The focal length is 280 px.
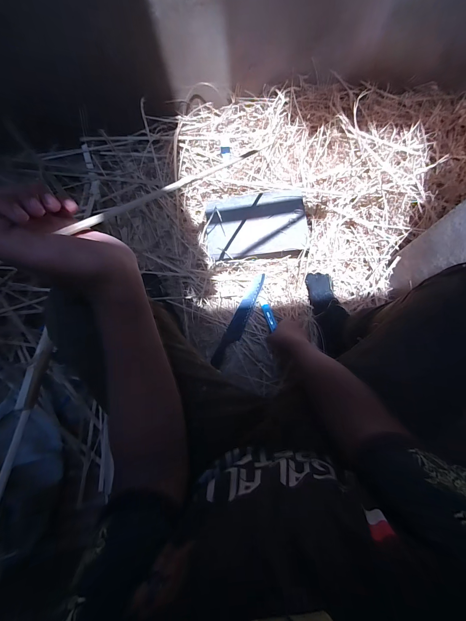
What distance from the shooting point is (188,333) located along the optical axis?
31.60 inches

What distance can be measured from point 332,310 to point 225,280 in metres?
0.31

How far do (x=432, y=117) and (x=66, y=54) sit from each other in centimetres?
109.9

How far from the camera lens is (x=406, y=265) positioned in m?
0.75

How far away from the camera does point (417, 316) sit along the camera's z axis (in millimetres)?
526

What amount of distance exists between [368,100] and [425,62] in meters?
0.18

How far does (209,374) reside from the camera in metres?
0.43

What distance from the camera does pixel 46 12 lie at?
0.69 m

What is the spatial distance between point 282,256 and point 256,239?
85 mm

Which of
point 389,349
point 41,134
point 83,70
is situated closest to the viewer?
point 389,349

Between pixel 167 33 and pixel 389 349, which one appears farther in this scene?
pixel 167 33

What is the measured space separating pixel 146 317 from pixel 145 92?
87.9 centimetres

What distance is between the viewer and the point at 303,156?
83.9 cm

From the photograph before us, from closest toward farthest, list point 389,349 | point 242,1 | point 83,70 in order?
point 389,349, point 242,1, point 83,70

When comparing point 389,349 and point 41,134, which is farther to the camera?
point 41,134

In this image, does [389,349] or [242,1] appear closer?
[389,349]

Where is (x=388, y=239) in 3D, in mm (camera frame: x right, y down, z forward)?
(453, -207, 804)

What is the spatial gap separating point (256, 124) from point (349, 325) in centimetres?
69.3

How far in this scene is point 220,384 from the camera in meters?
0.44

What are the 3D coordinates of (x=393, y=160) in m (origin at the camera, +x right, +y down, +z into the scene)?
(0.471, -0.440, 0.809)

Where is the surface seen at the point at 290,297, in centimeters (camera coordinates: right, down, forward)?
(16.5, -3.7, 79.1)

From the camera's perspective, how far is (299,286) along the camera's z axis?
2.591 feet

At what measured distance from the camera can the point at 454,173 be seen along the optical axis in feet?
2.92
